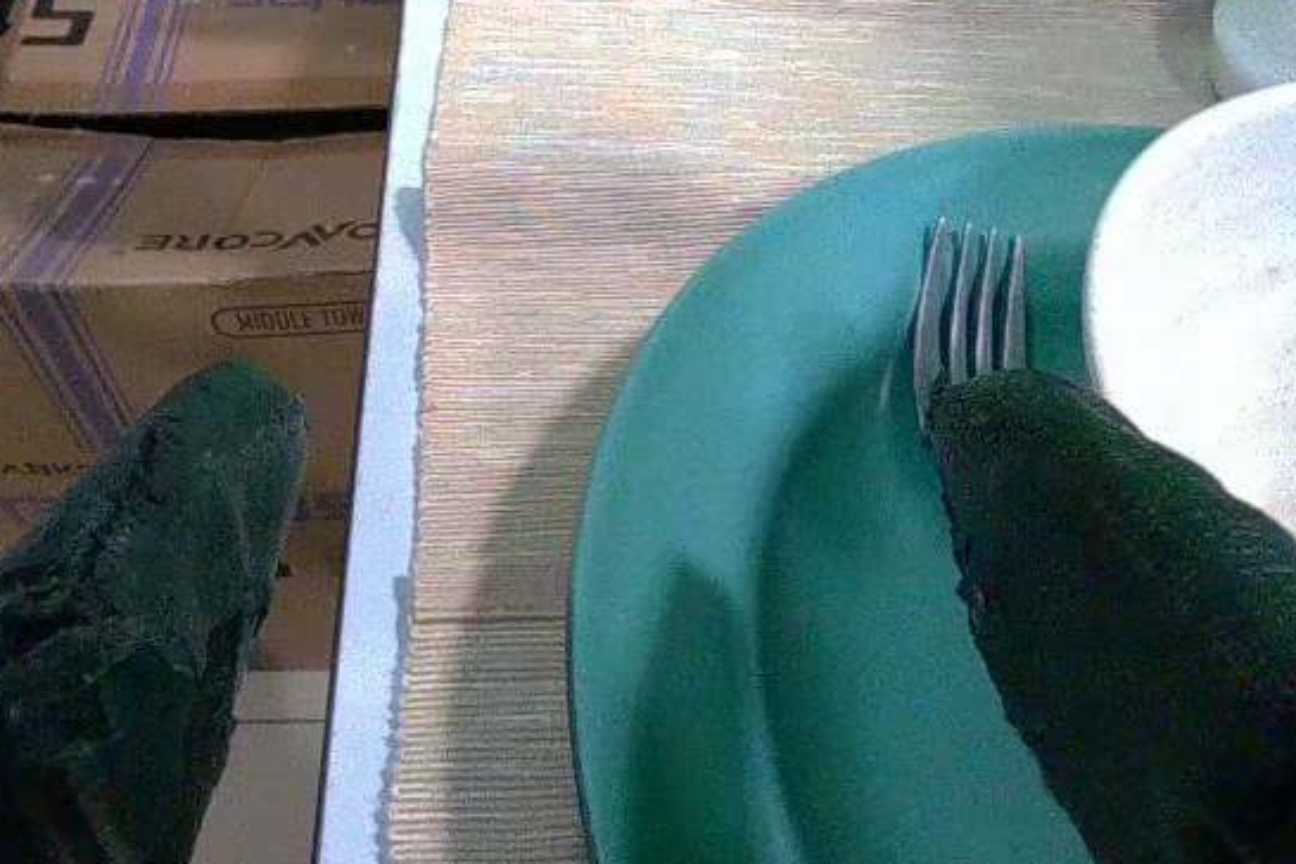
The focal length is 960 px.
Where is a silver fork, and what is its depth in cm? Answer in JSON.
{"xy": [988, 264], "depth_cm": 17.7}
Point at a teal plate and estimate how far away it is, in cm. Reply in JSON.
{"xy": [798, 751], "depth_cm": 13.4}
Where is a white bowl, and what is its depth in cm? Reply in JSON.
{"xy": [1199, 271], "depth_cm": 14.3}
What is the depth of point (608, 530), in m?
0.138
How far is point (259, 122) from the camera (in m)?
0.579
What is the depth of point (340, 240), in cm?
48.8
